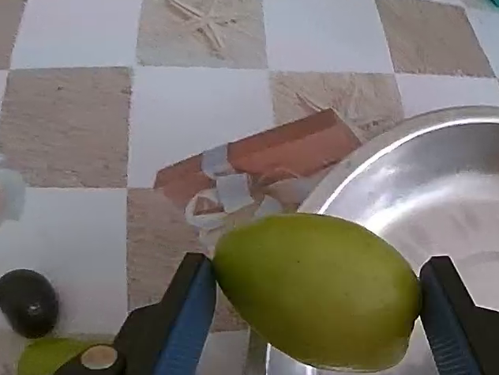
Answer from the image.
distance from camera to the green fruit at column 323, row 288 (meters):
0.102
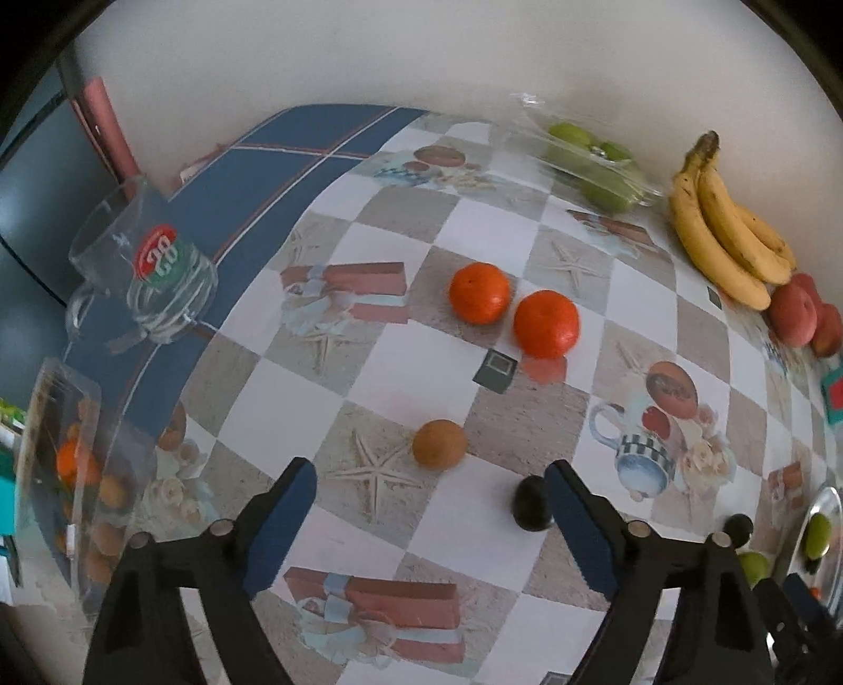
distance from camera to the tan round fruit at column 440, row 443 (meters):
0.149
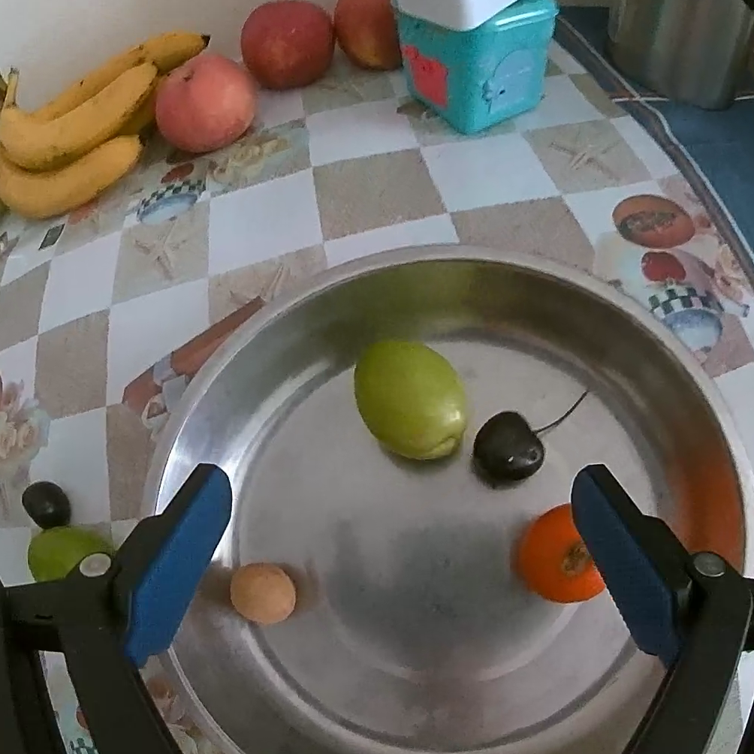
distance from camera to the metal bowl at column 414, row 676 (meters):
0.144
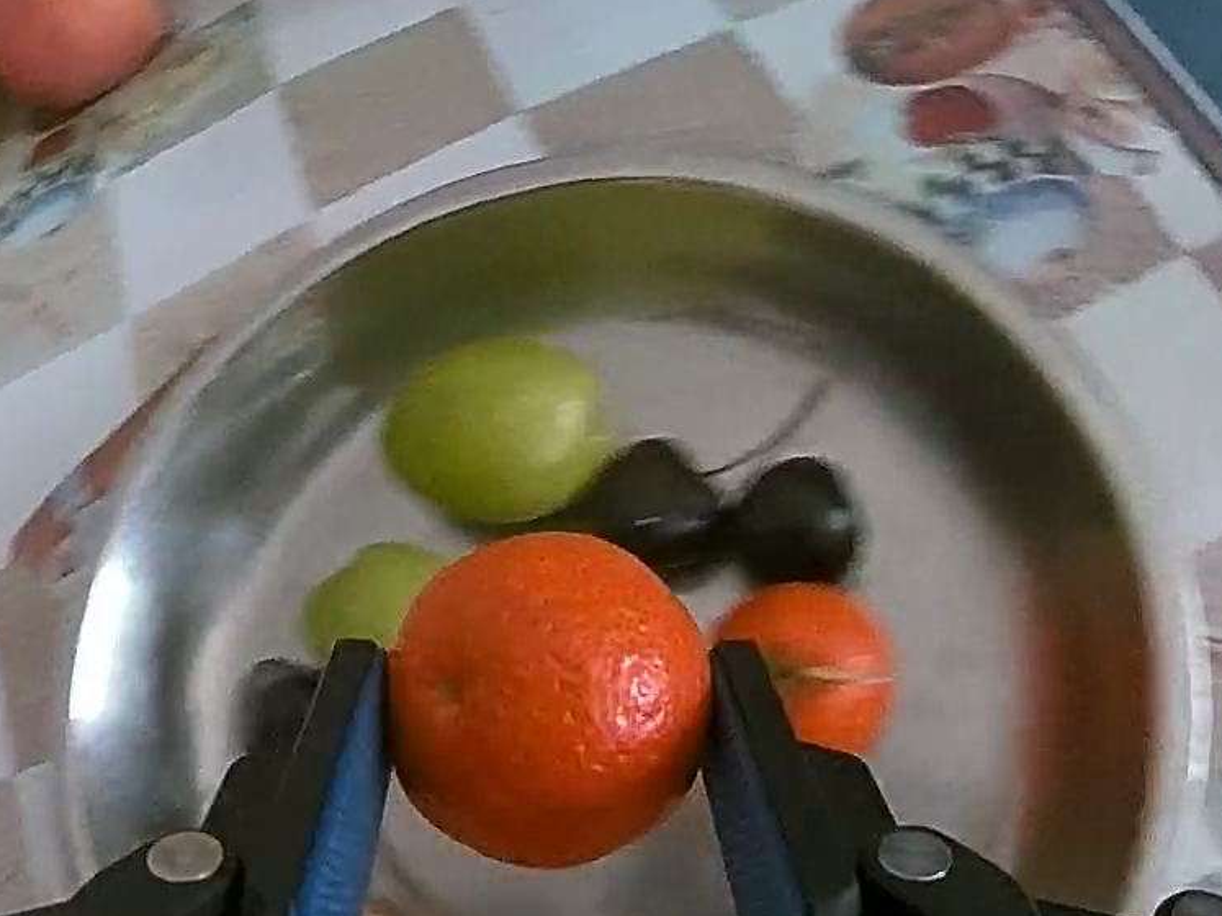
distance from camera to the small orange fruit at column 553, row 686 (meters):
0.102
